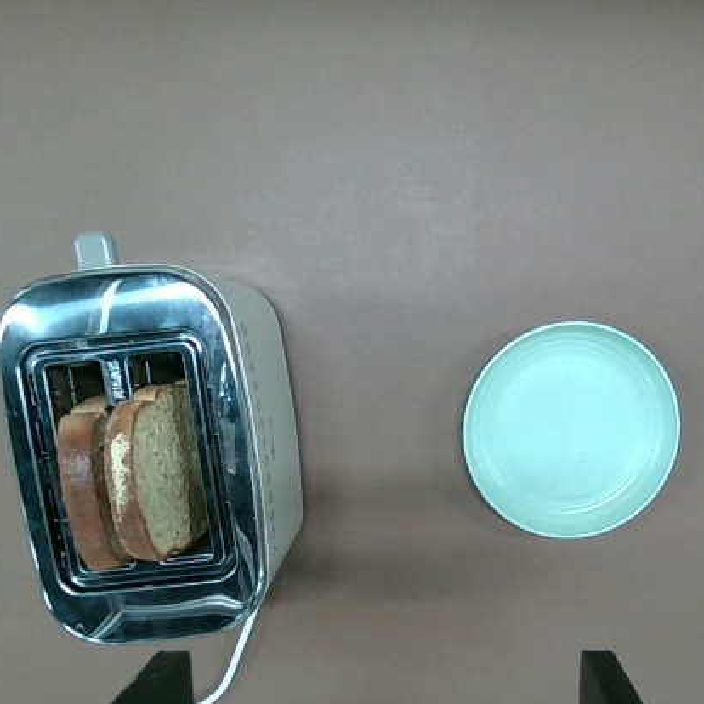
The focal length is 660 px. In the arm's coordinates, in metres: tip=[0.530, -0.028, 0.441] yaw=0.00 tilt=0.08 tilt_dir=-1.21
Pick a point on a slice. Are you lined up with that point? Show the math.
Slice: at (150, 451)
Where the gripper would land: (406, 405)
Gap right in the picture ≈ -0.152 m
Gap up in the picture ≈ 0.006 m, ignoring height (the point only appears below the landing spot because of the viewpoint)
Picture right, in the arm's axes = (cos(yaw), sin(yaw)) = (cos(0.00), sin(0.00)) = (1.000, 0.000)
Picture up, in the arm's axes = (-sin(yaw), cos(yaw)) = (0.000, 1.000)
Move = gap right × picture right + gap up × picture up = -0.152 × (1.000, 0.000) + 0.006 × (0.000, 1.000) = (-0.152, 0.006) m
New position = tip + move = (0.530, -0.028) + (-0.152, 0.006) = (0.378, -0.022) m
Length of the move = √((-0.152)² + 0.006²) = 0.152 m
Lined up (within 0.02 m)? 0.152 ≥ 0.02, so no
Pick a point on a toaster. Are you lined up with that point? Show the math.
Toaster: at (109, 327)
Where the gripper would land: (406, 405)
Gap right in the picture ≈ -0.181 m
Gap up in the picture ≈ 0.080 m
Picture right, in the arm's axes = (cos(yaw), sin(yaw)) = (cos(0.00), sin(0.00)) = (1.000, 0.000)
Picture up, in the arm's axes = (-sin(yaw), cos(yaw)) = (0.000, 1.000)
Move = gap right × picture right + gap up × picture up = -0.181 × (1.000, 0.000) + 0.080 × (0.000, 1.000) = (-0.181, 0.080) m
New position = tip + move = (0.530, -0.028) + (-0.181, 0.080) = (0.349, 0.052) m
Length of the move = √((-0.181)² + 0.080²) = 0.198 m
Lined up (within 0.02 m)? 0.198 ≥ 0.02, so no
